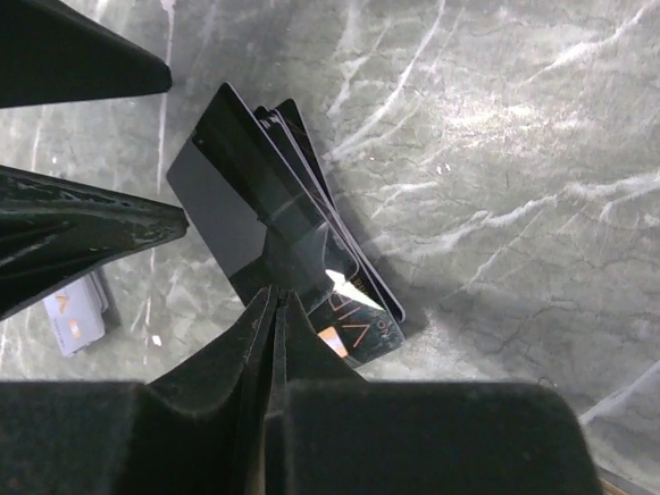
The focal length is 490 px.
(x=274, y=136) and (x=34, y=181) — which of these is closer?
(x=34, y=181)

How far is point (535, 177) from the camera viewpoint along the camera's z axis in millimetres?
133

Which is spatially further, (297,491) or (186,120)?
(186,120)

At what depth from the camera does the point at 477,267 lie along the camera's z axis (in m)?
0.15

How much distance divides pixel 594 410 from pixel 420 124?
0.299 feet

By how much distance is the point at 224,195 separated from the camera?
18.6 cm

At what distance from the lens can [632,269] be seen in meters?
0.12

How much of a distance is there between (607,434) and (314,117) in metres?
0.13

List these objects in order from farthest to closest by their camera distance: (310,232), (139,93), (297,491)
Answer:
1. (139,93)
2. (310,232)
3. (297,491)

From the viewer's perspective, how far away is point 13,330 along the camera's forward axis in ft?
1.19

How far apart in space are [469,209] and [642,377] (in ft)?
0.20

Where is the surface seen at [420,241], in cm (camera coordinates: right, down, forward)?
(2.8, -0.2, 15.5)

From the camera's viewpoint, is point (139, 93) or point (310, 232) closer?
point (310, 232)

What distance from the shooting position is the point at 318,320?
171mm

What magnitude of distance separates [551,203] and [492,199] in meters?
0.01

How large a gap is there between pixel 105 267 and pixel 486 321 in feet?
0.68

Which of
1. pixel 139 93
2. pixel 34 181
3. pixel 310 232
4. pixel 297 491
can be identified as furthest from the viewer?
pixel 139 93

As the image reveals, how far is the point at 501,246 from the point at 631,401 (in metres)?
0.05

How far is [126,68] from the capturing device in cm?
18.9

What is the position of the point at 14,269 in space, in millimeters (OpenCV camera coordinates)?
(-100, 7, 149)

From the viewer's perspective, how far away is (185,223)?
0.542 ft

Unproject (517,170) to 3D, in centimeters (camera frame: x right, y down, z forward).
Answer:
(5.0, -2.1, 13.5)

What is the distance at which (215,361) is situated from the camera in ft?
0.29
